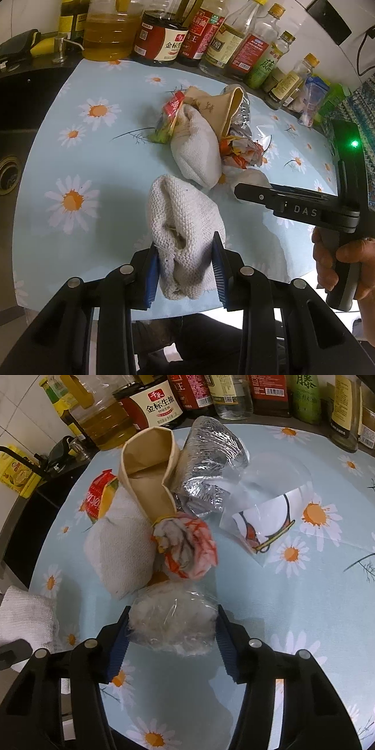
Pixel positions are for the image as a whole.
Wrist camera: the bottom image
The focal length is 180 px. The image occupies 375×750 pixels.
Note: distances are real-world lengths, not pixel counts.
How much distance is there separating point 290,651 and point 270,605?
4.0cm

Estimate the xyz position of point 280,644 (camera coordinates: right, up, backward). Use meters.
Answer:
(0.070, -0.059, -0.107)

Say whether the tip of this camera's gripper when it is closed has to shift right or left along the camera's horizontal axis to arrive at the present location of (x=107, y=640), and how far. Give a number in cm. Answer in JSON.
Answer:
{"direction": "left", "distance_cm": 2.9}

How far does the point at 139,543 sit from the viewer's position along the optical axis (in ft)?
0.455

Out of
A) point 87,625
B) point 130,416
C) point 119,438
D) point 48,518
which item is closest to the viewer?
point 87,625

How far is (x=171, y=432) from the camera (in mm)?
103

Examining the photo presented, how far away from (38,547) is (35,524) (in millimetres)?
146

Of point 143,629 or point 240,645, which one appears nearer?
point 240,645

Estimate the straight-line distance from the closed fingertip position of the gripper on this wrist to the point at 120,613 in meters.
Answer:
0.060

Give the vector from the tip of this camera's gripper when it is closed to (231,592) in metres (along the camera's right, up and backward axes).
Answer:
(0.044, 0.016, -0.005)

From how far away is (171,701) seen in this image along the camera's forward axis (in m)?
0.112

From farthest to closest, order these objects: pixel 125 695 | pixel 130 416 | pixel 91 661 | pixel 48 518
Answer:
pixel 48 518 > pixel 130 416 > pixel 125 695 > pixel 91 661

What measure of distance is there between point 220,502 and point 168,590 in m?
0.070

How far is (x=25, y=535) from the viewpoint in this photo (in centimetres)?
45.2

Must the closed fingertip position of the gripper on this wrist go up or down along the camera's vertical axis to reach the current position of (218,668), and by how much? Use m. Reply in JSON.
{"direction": "down", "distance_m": 0.039}

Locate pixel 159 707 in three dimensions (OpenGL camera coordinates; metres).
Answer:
(-0.021, -0.124, -0.112)

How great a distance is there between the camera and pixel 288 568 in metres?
0.125

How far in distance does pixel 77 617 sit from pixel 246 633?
179 millimetres

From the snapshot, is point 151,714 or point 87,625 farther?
point 87,625

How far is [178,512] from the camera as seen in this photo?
13.6 centimetres

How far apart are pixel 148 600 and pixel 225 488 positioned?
94 mm

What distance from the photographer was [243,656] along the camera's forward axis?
70 millimetres

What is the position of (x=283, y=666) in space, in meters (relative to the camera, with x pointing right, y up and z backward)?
(0.047, -0.049, -0.064)

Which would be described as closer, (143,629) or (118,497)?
(143,629)

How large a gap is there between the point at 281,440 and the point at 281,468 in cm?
14.0

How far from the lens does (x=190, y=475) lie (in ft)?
0.390

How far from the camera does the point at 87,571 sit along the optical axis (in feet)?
0.610
